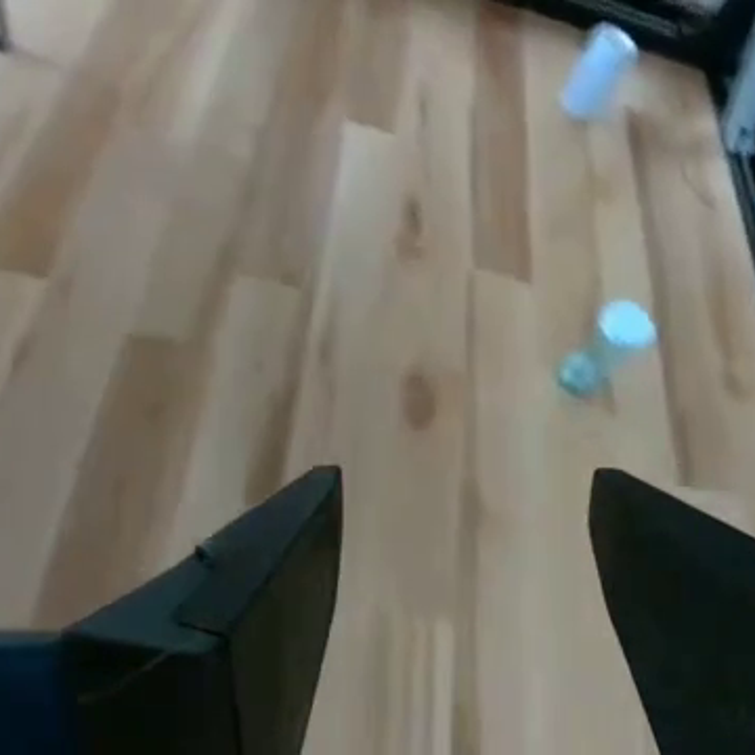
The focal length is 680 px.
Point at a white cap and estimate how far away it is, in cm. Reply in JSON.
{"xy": [626, 321], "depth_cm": 35.2}
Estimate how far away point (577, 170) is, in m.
0.50
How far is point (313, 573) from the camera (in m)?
0.08
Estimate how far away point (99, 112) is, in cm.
39.4
